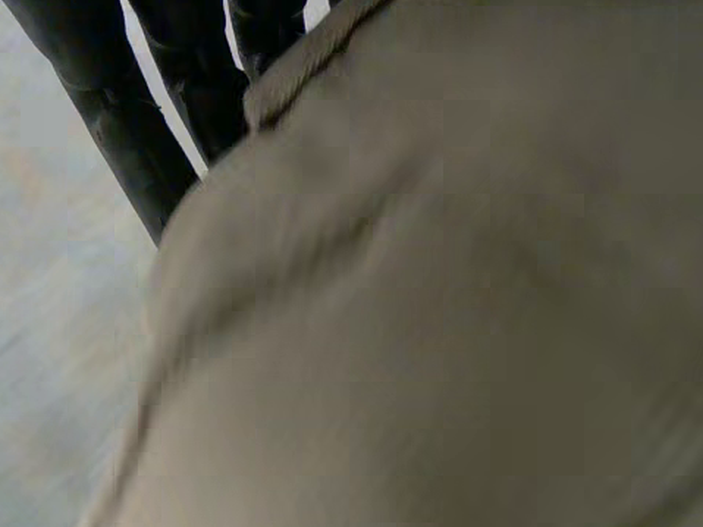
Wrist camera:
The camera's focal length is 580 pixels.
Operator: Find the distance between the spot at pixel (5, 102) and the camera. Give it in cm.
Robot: 52.0 centimeters.
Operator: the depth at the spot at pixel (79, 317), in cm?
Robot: 49.2 centimeters.
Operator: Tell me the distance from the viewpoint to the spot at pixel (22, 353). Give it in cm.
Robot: 48.5 centimeters.
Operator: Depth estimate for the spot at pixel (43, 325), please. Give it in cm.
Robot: 48.9 centimeters.
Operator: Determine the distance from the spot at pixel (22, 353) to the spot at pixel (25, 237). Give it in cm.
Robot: 10.1 centimeters.
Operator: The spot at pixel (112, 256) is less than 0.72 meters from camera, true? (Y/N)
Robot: Y.
